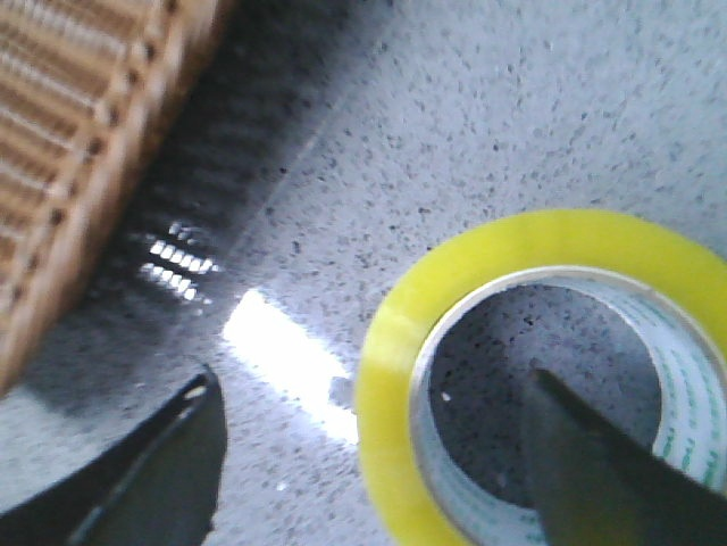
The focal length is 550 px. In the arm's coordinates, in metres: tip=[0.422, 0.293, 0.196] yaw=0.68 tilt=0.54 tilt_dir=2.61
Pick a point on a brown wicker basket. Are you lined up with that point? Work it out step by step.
Brown wicker basket: pixel (97, 73)
Where the gripper would land: (394, 397)
Gap right in the image ≈ -0.109 m
Gap up in the image ≈ 0.114 m
Image right, in the arm's axes = (cos(yaw), sin(yaw)) = (cos(0.68), sin(0.68)) = (0.778, 0.629)
Image up, in the arm's axes = (-sin(yaw), cos(yaw)) = (-0.629, 0.778)
Move = gap right × image right + gap up × image up = -0.109 × (0.778, 0.629) + 0.114 × (-0.629, 0.778) = (-0.157, 0.020) m
Goal = tip + move = (0.422, 0.293) + (-0.157, 0.020) = (0.265, 0.313) m
Length of the move = √((-0.157)² + 0.020²) = 0.158 m
Lined up (within 0.02 m)? 0.158 ≥ 0.02, so no
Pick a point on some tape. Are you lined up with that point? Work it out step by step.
Tape: pixel (662, 281)
Where the gripper would land: (394, 397)
Gap right in the image ≈ 0.069 m
Gap up in the image ≈ 0.028 m
Image right, in the arm's axes = (cos(yaw), sin(yaw)) = (cos(0.68), sin(0.68)) = (0.778, 0.629)
Image up, in the arm's axes = (-sin(yaw), cos(yaw)) = (-0.629, 0.778)
Move = gap right × image right + gap up × image up = 0.069 × (0.778, 0.629) + 0.028 × (-0.629, 0.778) = (0.036, 0.065) m
Goal = tip + move = (0.422, 0.293) + (0.036, 0.065) = (0.458, 0.358) m
Length of the move = √(0.036² + 0.065²) = 0.074 m
Lined up (within 0.02 m)? 0.074 ≥ 0.02, so no
